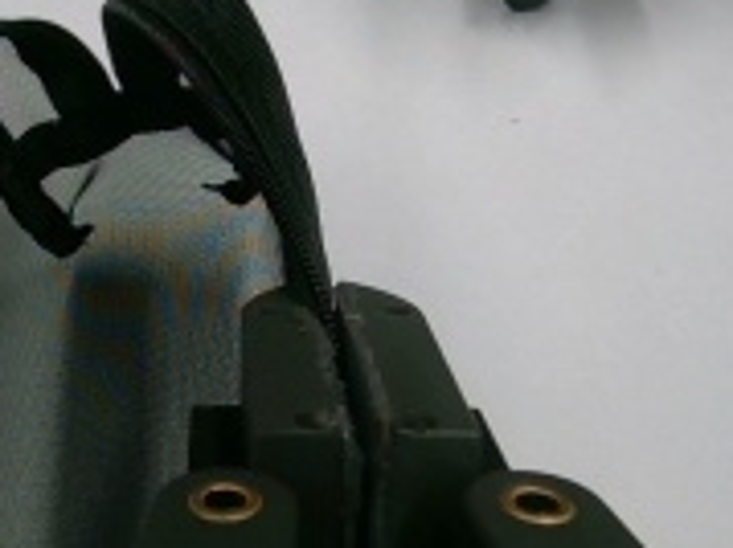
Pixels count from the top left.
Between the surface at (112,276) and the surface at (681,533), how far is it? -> ~5.4 in
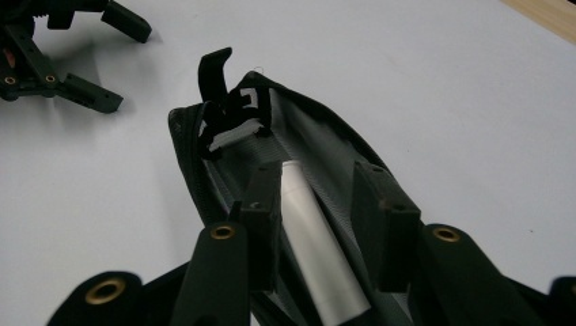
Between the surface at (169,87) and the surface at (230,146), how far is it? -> ~3.7 in
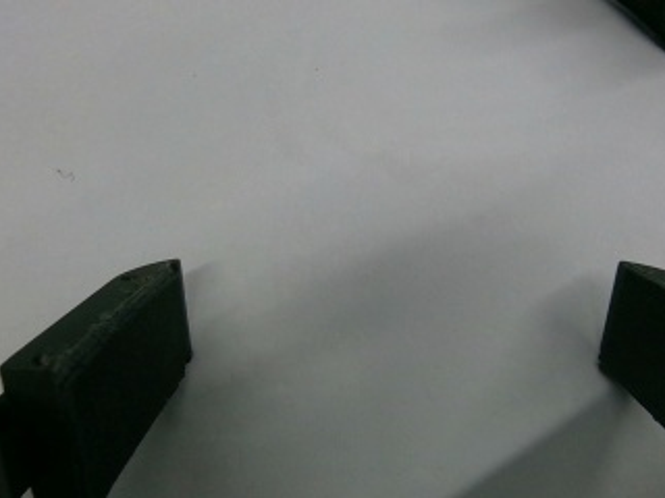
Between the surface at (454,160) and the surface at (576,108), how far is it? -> ~1.7 in
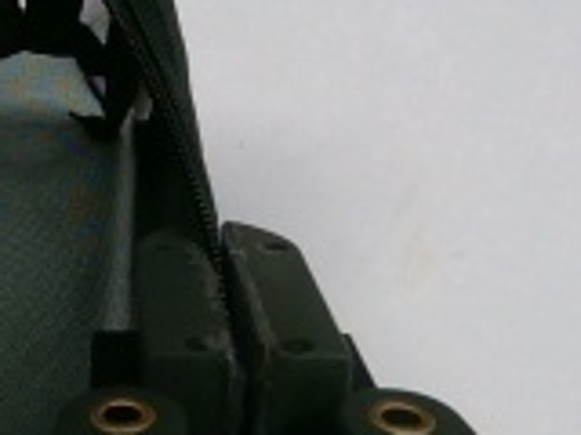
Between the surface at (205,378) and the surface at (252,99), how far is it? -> ~6.2 in
